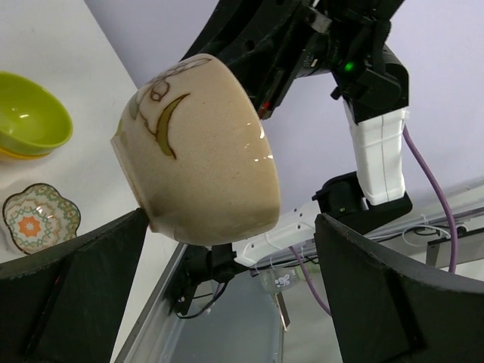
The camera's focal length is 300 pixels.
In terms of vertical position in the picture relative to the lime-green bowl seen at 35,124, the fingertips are further down.
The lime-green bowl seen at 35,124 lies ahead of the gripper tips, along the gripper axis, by 23.2 cm.
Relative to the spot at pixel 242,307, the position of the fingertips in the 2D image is higher.
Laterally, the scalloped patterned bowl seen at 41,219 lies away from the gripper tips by 26.9 cm to the left.
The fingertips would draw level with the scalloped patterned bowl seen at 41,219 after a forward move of 13.2 cm.
